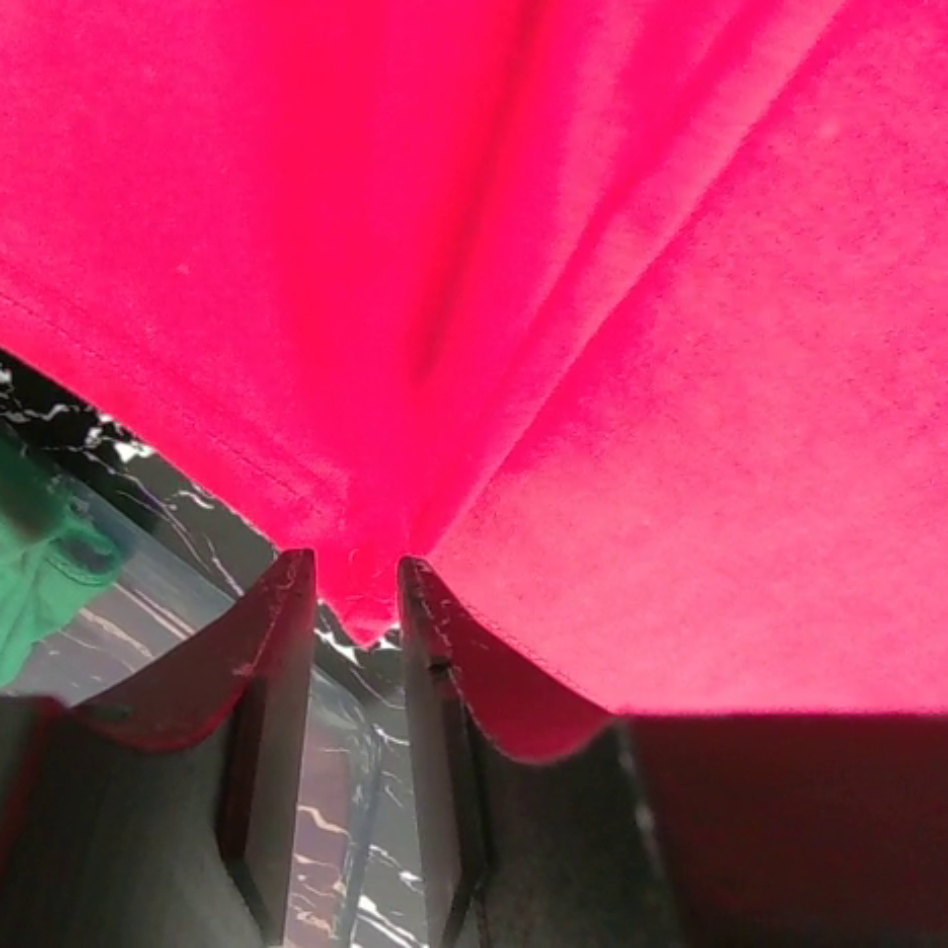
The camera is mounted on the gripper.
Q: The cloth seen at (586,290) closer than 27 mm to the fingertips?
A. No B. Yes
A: A
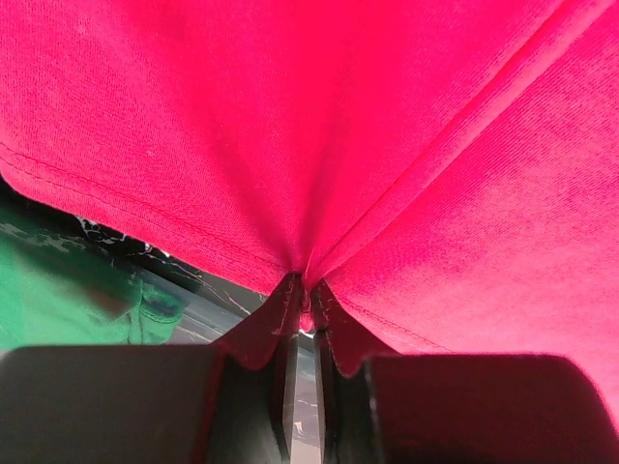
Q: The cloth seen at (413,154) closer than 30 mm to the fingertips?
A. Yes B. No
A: B
